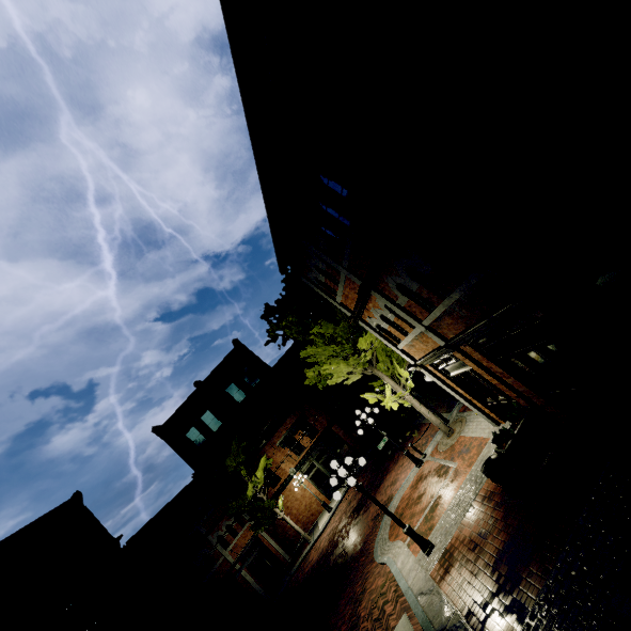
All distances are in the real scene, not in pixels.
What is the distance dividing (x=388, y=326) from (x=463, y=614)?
7.38m

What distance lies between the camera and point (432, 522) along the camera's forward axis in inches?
440

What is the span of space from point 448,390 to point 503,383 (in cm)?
313

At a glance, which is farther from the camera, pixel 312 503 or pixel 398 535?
pixel 312 503

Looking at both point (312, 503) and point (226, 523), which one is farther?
point (312, 503)

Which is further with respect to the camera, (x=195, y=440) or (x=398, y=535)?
(x=195, y=440)

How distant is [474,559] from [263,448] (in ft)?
77.2

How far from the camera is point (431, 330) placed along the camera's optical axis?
9539mm

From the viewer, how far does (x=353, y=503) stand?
22.1 m

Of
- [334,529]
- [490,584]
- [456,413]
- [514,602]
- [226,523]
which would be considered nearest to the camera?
[514,602]

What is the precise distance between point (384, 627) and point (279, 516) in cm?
1774

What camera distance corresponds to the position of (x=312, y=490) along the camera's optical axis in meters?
28.5

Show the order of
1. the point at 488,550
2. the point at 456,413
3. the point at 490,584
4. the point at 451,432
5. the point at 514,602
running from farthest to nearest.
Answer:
the point at 456,413 > the point at 451,432 > the point at 488,550 > the point at 490,584 > the point at 514,602

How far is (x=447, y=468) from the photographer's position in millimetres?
13024

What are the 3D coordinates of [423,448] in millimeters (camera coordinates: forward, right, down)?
(17419, 5432, 6761)

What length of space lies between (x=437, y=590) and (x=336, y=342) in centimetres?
872

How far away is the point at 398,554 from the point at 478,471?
159 inches

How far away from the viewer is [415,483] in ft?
48.7

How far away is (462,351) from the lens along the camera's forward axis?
30.7ft

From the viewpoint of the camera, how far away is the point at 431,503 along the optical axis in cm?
1212

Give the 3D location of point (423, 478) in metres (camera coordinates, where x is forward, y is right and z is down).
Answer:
(14.37, 4.48, 6.82)

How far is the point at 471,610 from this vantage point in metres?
7.25

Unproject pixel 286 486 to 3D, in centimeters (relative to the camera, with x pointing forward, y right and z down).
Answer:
(2860, -242, 1426)
